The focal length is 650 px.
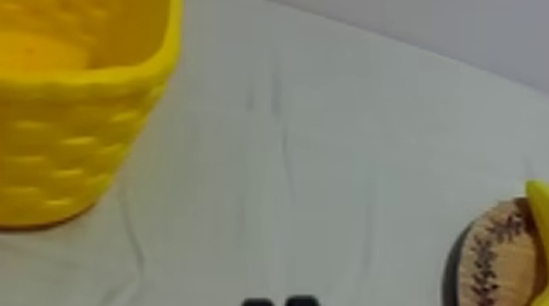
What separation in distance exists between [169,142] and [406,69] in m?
0.30

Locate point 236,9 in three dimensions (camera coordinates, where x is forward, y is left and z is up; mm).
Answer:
(663, 39, 149)

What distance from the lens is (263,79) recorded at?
57.1 centimetres

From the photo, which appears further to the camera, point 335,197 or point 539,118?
point 539,118

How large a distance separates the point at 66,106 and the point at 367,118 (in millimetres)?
331

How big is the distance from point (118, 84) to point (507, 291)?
0.30 m

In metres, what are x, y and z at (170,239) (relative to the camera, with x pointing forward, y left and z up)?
(0.390, 0.063, -0.052)

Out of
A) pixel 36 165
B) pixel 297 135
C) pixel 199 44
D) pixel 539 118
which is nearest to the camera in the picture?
pixel 36 165

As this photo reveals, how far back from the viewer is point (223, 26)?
62.6cm

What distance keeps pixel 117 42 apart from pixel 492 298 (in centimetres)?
32.7

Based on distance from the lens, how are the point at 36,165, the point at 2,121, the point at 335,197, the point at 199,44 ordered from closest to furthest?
1. the point at 2,121
2. the point at 36,165
3. the point at 335,197
4. the point at 199,44

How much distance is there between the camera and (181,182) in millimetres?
435

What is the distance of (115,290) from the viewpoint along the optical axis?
1.138 ft

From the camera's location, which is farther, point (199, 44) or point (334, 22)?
point (334, 22)

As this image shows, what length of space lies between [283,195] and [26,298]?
19.6cm

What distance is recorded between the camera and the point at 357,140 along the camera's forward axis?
0.54 m

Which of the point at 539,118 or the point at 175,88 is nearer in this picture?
the point at 175,88

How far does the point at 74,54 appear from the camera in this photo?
0.49 metres

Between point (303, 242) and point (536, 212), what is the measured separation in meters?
0.20

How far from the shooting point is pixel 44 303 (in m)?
0.33

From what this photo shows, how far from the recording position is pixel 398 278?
0.42 meters

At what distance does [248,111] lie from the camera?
0.53m

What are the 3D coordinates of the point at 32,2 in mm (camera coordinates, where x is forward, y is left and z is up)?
(474, 187, 120)
